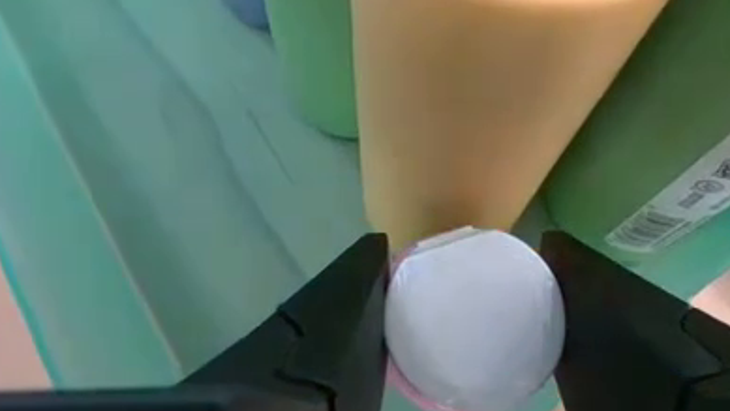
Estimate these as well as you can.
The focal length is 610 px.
The camera is separated from the small bottle near <471, 321> by 88 millimetres.
The estimated distance from point <23, 252> to the small bottle near <471, 321> is 159 millimetres.
The range from the camera to point <674, 156> is 120 millimetres.
Point <53, 111> lies at a distance from point <314, 224> of about 97 millimetres.
The depth of point <676, 132> is 114 millimetres.
As the crow flies, point <700, 265> to point <676, 132> is 44 millimetres.
Of point <700, 265> and point <314, 224>, the camera is farther from point <314, 224>.
The depth of point <380, 329> is 89 millimetres.
